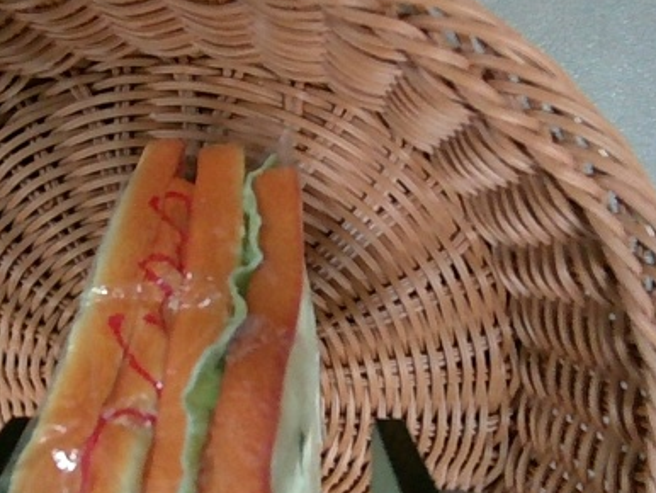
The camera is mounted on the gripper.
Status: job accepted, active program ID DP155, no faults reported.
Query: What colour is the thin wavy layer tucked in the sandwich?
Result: Light green
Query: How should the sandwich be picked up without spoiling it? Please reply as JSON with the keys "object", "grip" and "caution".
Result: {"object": "sandwich", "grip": "hold it gently by its two outer sides", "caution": "avoid squeezing hard, so the layers don't get crushed or slip apart"}
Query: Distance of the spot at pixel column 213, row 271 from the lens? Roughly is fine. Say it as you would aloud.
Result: Fourteen centimetres
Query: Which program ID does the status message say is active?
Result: The active program ID is DP155.
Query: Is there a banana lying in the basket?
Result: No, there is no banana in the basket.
